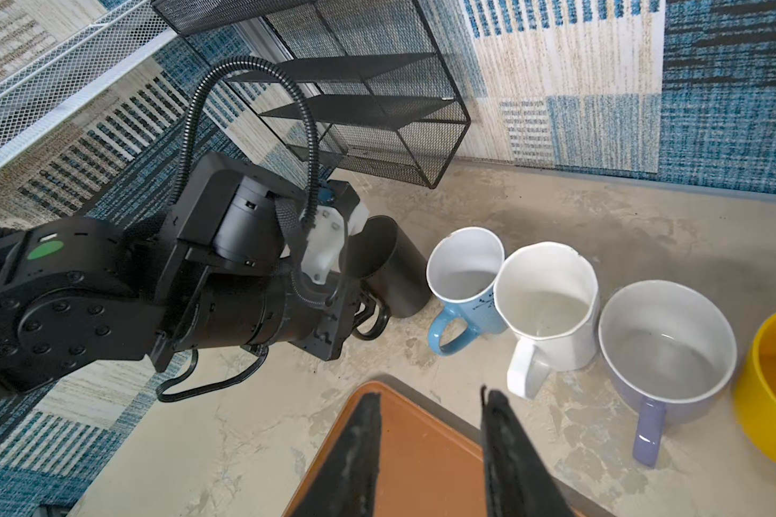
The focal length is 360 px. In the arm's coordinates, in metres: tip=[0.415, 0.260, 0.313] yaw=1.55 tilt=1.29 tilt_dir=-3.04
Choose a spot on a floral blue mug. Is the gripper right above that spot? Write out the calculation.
Floral blue mug: pixel (459, 278)
Going straight down, the gripper lands: below the picture
Offset right in the picture ≈ -0.058 m
Offset up in the picture ≈ 0.209 m
Picture right, in the arm's axes = (cos(yaw), sin(yaw)) = (cos(1.55), sin(1.55)) = (0.021, 1.000)
Picture up, in the arm's axes = (-sin(yaw), cos(yaw)) = (-1.000, 0.021)
Move = offset right · picture right + offset up · picture up = -0.058 · (0.021, 1.000) + 0.209 · (-1.000, 0.021) = (-0.210, -0.054) m
Goal = tip + move = (0.415, 0.260) + (-0.210, -0.054) = (0.205, 0.206) m
Distance to move = √((-0.210)² + (-0.054)²) = 0.217 m
Lined up (within 0.02 m)? 0.217 ≥ 0.02, so no
